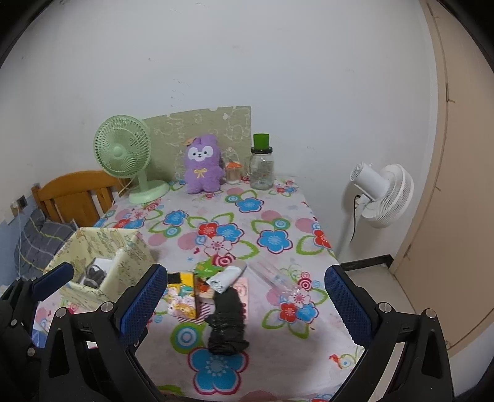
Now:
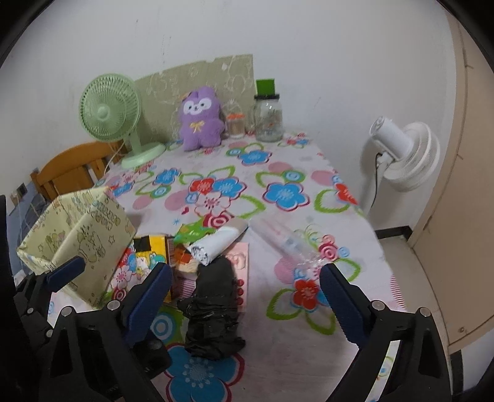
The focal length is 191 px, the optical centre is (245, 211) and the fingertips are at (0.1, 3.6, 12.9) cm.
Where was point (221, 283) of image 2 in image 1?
[232, 304]
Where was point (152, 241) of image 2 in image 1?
[182, 276]
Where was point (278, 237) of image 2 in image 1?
[268, 273]
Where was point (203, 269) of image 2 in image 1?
[219, 295]
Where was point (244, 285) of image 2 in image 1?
[246, 306]
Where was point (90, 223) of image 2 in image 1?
[127, 260]
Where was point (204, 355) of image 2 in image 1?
[223, 351]
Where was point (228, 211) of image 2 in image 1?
[230, 253]
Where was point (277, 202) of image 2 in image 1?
[268, 247]
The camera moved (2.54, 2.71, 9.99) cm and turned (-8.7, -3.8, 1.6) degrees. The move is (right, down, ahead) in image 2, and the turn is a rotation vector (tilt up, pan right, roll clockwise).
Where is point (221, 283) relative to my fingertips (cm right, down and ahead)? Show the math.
Match in image 1: (232, 304)
Lens distortion: small
Without the rotation = (232, 304) rotated by (8.7, 3.8, -1.6) degrees = (247, 270)
Shift in x = 247 − 221 = 26 px
Pixels from centre = 247 − 245 = 2 px
Depth = (focal length × move right − pixels from centre × move ahead) / shift = (191 × 2.54 − 2 × 9.99) / 26 = (485.14 − 19.98) / 26 = 465.16 / 26 = 17.9 cm
Right of the camera ≈ -2.4 cm
Down from the camera ≈ 7.1 cm
From the fingertips = (right, down, depth) − fingertips = (-2.4, 7.1, 17.9) − (0.1, 3.6, 12.9) = (-2.5, 3.5, 5.0) cm
Between the fingers? no
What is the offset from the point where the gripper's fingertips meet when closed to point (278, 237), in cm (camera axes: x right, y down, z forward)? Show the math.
Match in image 1: (268, 273)
Lens distortion: small
Without the rotation = (268, 273) rotated by (8.7, 3.8, -1.6) degrees = (281, 242)
Shift in y = 242 − 237 = 5 px, too small to triangulate
Depth by eye ≈ 22.4 cm
Right of the camera = (x − centre x) × depth / focal length = (278 − 245) × 22.4 / 191 = 3.9 cm
Down from the camera = (y − centre y) × depth / focal length = (237 − 211) × 22.4 / 191 = 3.0 cm
From the fingertips = (right, down, depth) − fingertips = (3.9, 3.0, 22.4) − (0.1, 3.6, 12.9) = (3.8, -0.6, 9.5) cm
Between the fingers? no
